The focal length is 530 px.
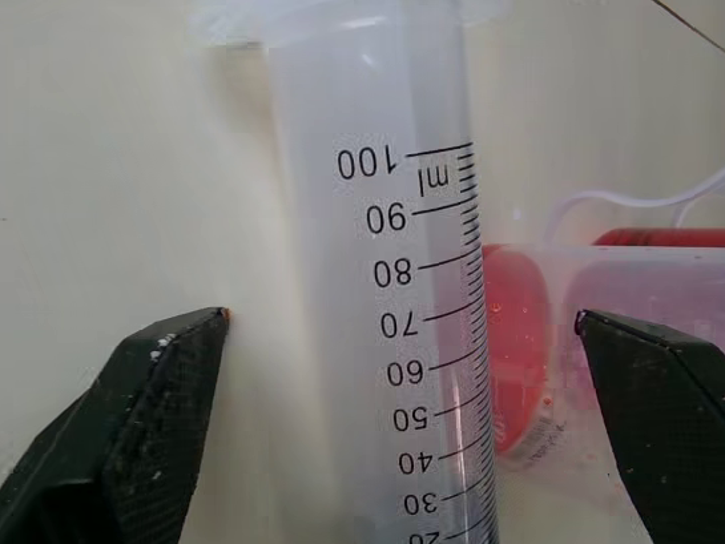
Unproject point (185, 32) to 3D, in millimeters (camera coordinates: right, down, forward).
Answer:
(-31, -42, 92)

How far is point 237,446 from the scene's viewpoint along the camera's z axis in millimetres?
99

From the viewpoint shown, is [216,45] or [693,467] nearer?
[693,467]

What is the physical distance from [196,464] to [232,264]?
3.7 cm

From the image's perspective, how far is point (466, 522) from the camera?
0.306 ft

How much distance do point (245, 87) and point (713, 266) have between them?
0.107 metres

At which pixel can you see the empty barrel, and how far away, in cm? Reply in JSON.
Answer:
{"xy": [394, 363], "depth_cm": 8.8}

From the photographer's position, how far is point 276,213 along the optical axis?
0.106m

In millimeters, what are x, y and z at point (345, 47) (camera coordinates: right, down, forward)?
(-3, -34, 79)

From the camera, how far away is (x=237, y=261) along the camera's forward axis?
0.324ft

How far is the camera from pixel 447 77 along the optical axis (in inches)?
3.22

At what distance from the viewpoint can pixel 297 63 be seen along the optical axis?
0.082 meters

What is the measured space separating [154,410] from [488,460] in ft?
0.205

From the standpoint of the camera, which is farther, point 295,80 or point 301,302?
point 301,302

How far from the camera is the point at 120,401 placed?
0.063m

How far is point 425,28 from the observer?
0.260 feet

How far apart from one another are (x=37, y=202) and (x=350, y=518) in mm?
81
